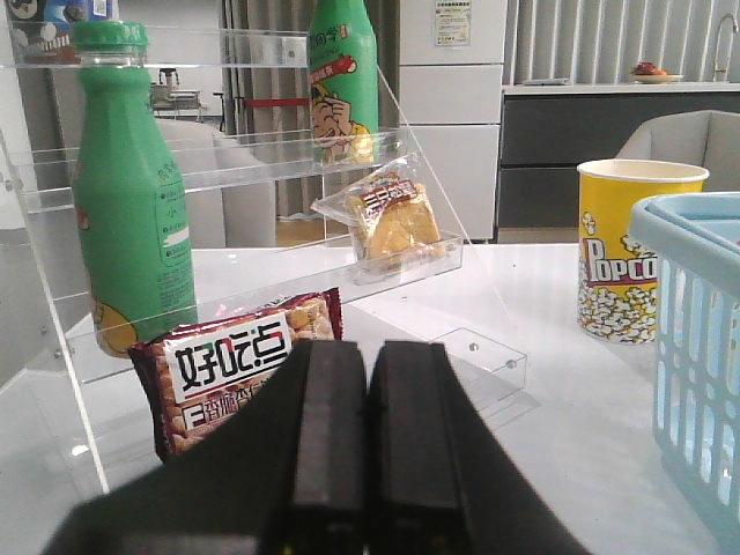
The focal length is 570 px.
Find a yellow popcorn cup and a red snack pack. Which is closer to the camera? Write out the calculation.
Yellow popcorn cup: pixel (618, 272), depth ≈ 56.9 cm
Red snack pack: pixel (199, 370), depth ≈ 33.8 cm
Comparison: 33.8 < 56.9
Answer: red snack pack
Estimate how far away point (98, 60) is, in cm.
32.3
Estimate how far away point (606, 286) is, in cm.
58.1
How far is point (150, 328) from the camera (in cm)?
35.9
